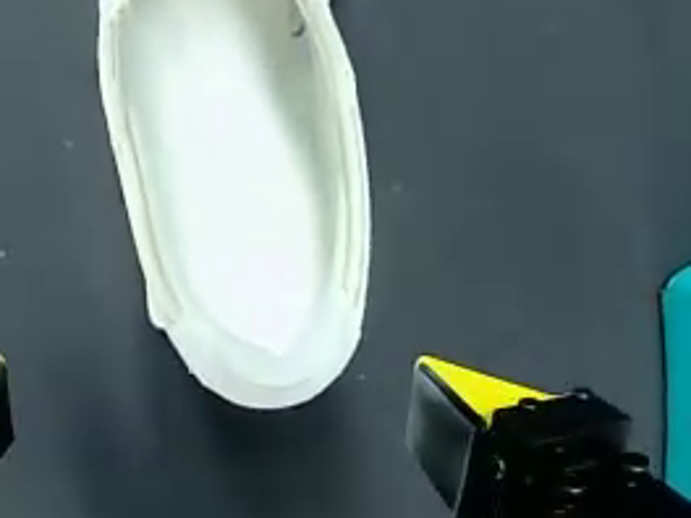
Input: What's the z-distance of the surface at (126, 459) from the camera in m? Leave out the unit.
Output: 0.248
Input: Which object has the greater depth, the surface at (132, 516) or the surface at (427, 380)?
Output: surface at (132, 516)
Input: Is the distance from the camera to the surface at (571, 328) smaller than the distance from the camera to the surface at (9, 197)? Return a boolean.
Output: false
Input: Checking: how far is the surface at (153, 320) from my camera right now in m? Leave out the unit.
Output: 0.245
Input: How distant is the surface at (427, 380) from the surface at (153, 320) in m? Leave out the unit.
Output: 0.170
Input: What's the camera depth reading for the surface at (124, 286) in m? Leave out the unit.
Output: 0.241
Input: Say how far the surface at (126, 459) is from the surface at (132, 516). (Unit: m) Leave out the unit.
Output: 0.035
